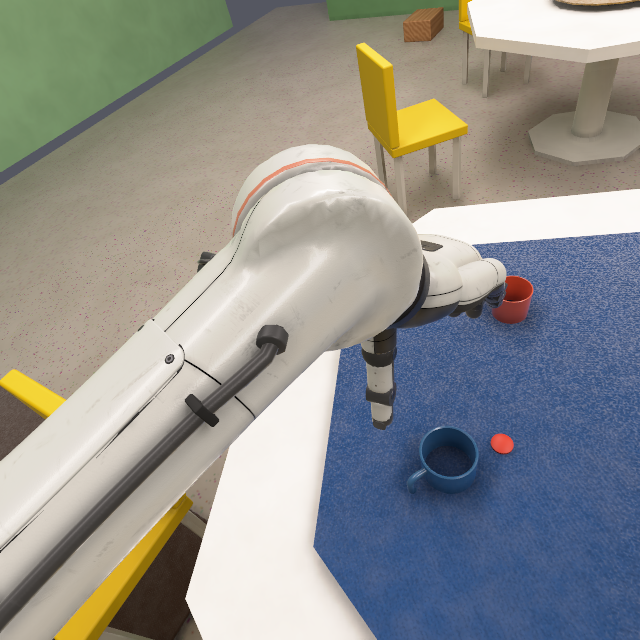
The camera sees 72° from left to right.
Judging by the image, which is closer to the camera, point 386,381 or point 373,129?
point 386,381

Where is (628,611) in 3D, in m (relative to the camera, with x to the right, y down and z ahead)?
(0.399, 0.377, 0.571)

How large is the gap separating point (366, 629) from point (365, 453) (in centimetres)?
25.9

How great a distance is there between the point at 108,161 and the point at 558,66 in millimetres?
3797

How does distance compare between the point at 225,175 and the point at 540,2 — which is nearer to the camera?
the point at 540,2

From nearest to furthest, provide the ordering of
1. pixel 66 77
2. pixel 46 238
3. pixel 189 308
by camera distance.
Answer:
pixel 189 308 → pixel 46 238 → pixel 66 77

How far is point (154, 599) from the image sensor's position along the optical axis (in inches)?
55.67

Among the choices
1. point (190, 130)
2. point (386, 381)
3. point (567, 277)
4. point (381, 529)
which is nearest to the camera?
point (386, 381)

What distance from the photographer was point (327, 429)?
34.52 inches

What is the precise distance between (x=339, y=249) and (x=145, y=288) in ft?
8.56

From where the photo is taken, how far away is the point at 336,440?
820 millimetres

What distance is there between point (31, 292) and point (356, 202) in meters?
3.23

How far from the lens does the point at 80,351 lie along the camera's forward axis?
7.648 ft

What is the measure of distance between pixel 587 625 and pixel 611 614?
0.04 m

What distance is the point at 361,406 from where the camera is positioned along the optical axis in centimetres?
85.7

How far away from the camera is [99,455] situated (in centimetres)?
16.2

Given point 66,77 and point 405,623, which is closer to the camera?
point 405,623

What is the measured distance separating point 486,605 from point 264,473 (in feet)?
1.38

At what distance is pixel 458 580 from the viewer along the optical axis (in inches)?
24.93

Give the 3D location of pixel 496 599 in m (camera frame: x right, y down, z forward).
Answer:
(0.244, 0.386, 0.609)

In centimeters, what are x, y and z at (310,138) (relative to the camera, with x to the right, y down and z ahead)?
(-7.4, -140.6, 341.7)

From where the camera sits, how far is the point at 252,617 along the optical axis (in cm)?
68.7

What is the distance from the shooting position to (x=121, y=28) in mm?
5035
